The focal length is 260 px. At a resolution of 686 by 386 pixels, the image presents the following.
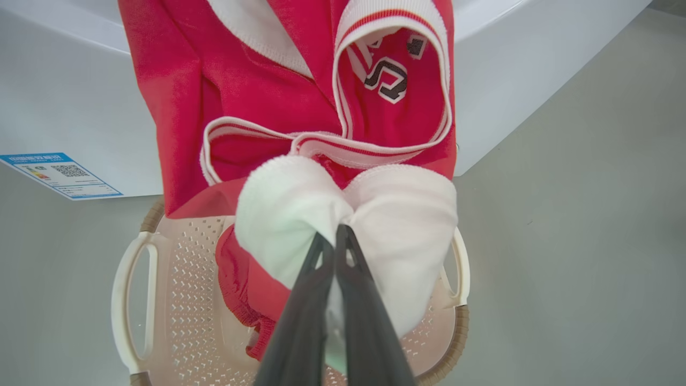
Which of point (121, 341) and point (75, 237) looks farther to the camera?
point (75, 237)

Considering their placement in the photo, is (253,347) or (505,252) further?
(505,252)

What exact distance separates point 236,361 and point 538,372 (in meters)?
0.41

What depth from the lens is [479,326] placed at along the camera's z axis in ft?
1.22

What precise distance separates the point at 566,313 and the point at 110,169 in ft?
2.19

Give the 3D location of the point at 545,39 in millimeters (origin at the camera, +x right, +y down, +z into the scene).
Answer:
(175, -128, 215)

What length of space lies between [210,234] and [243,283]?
7.0 centimetres

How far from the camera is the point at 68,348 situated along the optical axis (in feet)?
0.97

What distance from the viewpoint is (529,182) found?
0.49 m

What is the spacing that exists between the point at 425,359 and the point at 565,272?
35.6 centimetres

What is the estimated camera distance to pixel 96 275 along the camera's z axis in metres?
0.33

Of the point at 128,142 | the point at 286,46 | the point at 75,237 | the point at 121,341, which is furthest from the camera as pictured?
the point at 75,237

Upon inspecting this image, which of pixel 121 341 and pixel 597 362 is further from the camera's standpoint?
pixel 597 362

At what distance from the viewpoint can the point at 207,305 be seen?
300mm

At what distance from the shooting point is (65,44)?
0.498 ft

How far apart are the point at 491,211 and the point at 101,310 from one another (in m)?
0.60

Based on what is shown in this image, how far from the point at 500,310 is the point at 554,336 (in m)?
0.09

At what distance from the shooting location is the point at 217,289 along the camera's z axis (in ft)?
1.03

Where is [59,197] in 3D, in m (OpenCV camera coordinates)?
(-0.407, 0.014, 0.350)

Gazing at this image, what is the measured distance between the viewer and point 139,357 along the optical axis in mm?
189

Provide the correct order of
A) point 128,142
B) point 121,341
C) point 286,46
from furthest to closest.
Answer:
point 128,142 → point 121,341 → point 286,46

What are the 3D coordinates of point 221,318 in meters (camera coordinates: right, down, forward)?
(-0.148, 0.160, 0.311)

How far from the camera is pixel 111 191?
333mm
